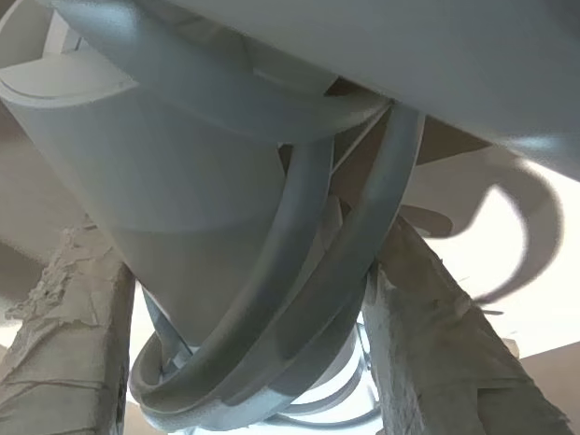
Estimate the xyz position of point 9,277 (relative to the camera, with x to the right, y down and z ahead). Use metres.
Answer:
(-0.083, 0.018, 0.169)

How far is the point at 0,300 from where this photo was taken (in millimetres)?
178

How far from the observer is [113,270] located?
0.10m

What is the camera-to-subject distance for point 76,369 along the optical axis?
0.08 m

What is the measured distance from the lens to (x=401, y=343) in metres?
0.10

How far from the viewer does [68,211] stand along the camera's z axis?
0.15m

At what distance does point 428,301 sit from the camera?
10.4cm

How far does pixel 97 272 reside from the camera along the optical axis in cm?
10.1

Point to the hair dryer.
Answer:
(175, 188)

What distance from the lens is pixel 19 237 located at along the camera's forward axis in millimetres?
157
